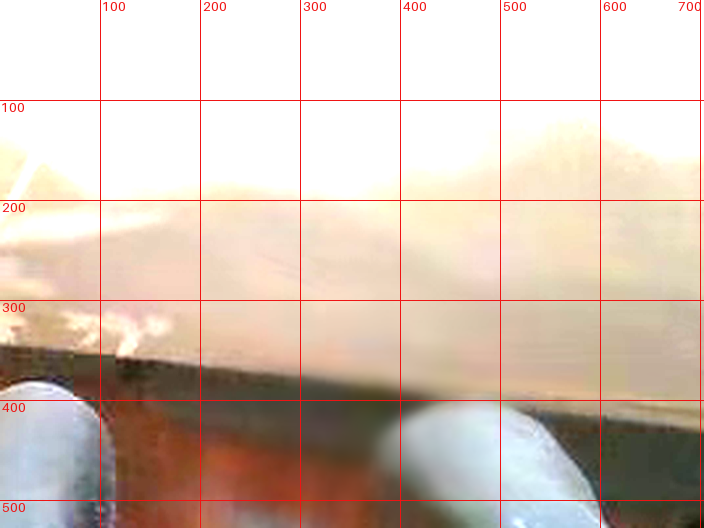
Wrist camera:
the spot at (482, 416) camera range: 95 mm.
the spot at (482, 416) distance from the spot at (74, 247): 164 mm.
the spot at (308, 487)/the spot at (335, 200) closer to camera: The spot at (335, 200).
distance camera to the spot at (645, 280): 256 mm.
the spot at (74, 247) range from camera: 240 mm.
